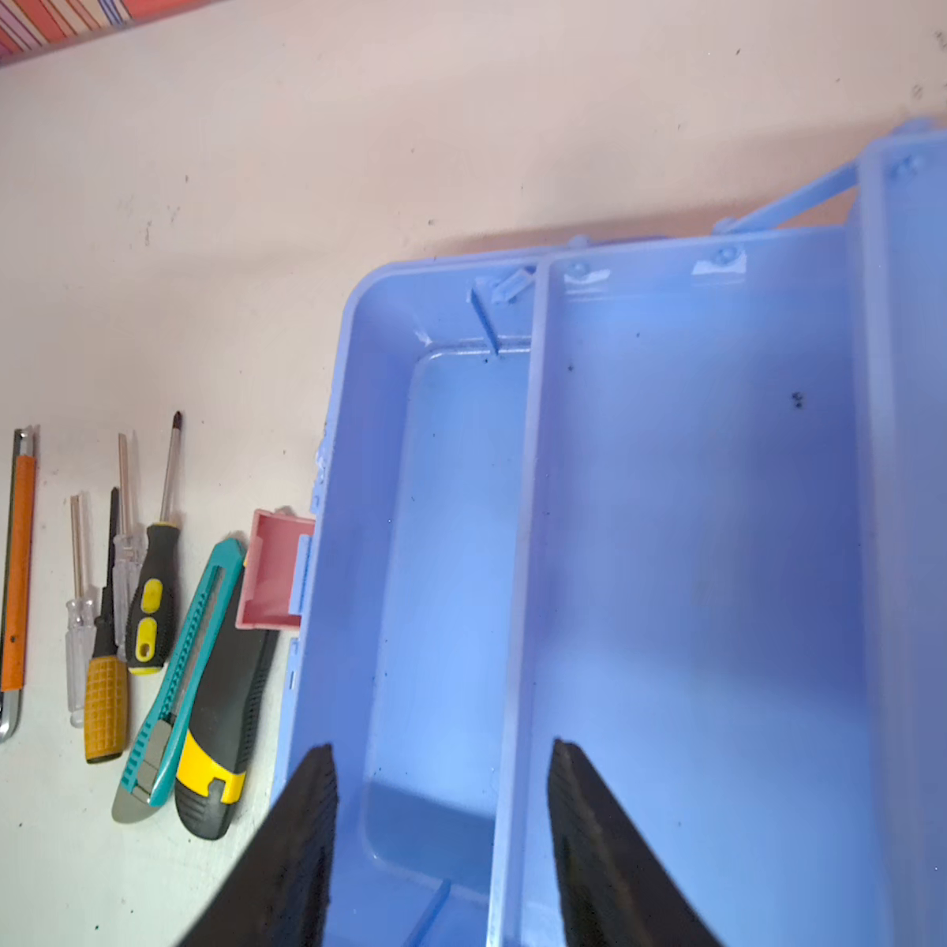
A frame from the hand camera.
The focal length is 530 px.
[request] how far do my fingers have to go to hit the blue tray at [881, 682], each way
(in cm) Answer in JSON. Count right and down and forward as positive.
[reply] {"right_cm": 9.4, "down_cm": -0.2, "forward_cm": 1.7}
